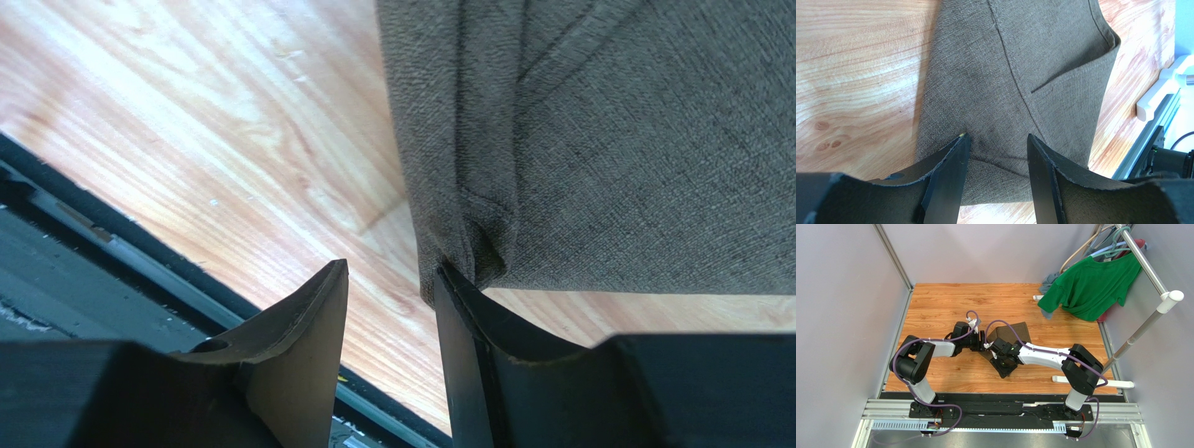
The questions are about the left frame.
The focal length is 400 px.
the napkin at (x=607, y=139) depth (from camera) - 5.1 in
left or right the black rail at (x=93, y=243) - left
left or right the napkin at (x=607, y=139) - right
